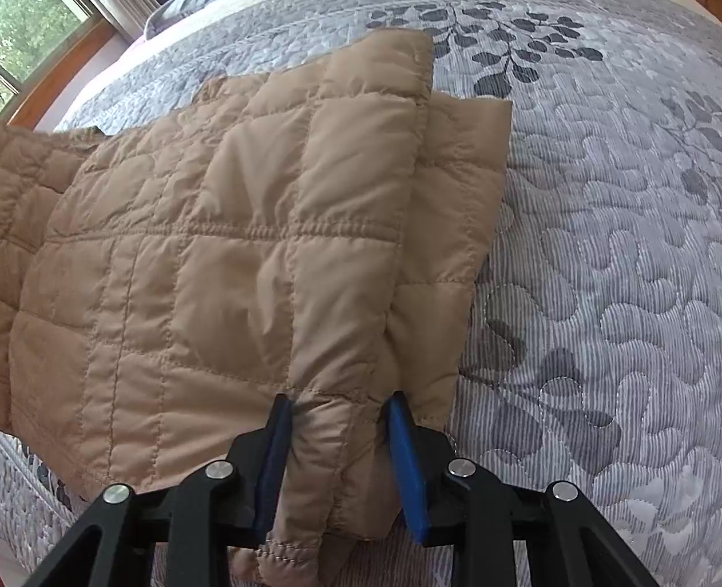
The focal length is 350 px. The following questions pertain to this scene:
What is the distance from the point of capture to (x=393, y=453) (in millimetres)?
95

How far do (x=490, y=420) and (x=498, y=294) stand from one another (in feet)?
0.17

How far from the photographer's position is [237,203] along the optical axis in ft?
0.43

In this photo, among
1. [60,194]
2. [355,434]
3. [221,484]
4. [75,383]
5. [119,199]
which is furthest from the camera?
[60,194]

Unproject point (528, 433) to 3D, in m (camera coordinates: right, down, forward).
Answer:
(0.064, 0.051, 0.113)

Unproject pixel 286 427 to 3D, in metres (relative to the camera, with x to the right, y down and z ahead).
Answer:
(-0.022, 0.041, 0.099)

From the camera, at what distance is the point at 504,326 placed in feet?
0.43

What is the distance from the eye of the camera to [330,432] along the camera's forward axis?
0.10 meters

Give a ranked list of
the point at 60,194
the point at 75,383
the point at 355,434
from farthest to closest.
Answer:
the point at 60,194, the point at 75,383, the point at 355,434

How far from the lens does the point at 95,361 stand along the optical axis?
132 millimetres

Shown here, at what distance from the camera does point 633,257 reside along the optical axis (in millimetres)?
124

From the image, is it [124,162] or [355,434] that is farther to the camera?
[124,162]

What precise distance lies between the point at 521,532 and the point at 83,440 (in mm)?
189

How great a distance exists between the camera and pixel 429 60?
0.429 feet

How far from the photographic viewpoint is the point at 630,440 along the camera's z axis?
0.10 m

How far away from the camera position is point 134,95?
0.36 m

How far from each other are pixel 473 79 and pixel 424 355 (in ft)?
0.60

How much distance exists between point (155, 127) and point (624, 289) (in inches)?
11.09

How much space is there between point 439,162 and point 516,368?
0.282 feet

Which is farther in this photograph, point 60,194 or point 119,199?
point 60,194

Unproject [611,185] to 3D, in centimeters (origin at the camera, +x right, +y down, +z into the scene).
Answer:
(12.8, -5.6, 13.8)

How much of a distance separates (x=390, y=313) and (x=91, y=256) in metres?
0.16

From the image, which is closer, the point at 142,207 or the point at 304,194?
the point at 304,194
